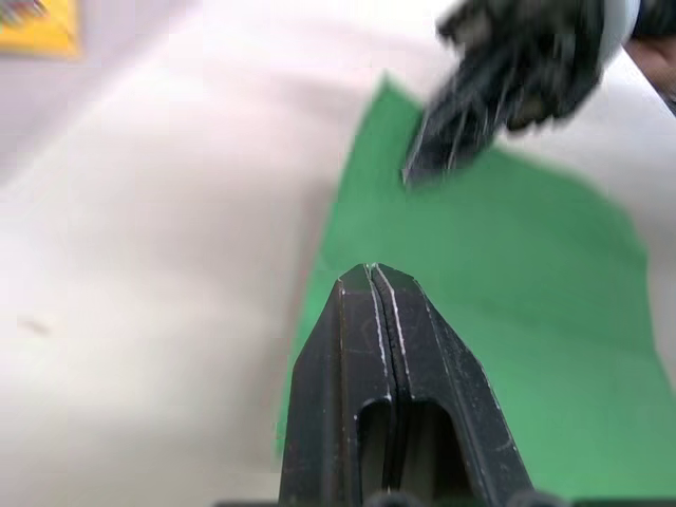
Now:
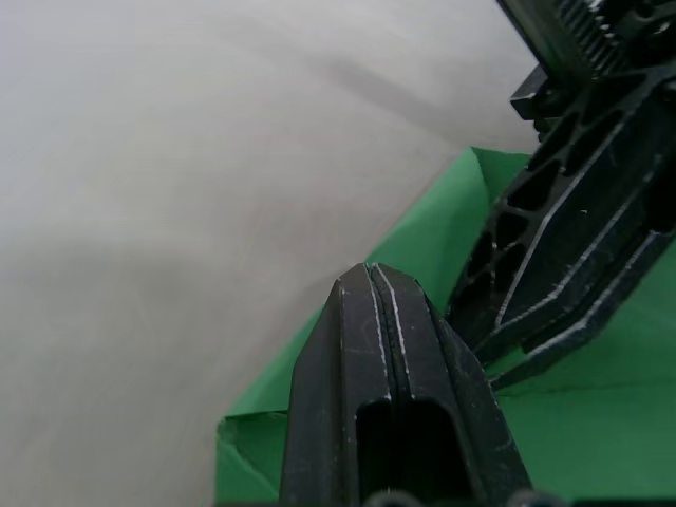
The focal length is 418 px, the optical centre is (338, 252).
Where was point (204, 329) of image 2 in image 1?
[297, 305]
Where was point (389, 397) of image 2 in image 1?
on the gripper
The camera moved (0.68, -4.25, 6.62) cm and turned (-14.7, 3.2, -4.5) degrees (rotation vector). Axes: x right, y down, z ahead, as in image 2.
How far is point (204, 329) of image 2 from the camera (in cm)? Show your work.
In image 1: (297, 305)
Lens distortion: small
With the camera's turn undone = (297, 305) rotated by (14.7, -3.2, 4.5) degrees = (273, 193)
Parallax in y = 193 - 329 = -136 px
Pixels from centre = 193 - 252 = -59 px
Depth = (focal length × move down - pixels from centre × move ahead) / parallax = (418 × (-4.25) - (-59) × 6.62) / (-136) = (-1776.5 - (-390.58)) / (-136) = -1385.92 / (-136) = 10.2 cm
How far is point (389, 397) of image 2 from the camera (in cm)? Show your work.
In image 1: it moves with the camera, so can't triangulate
Depth ≈ 5.7 cm
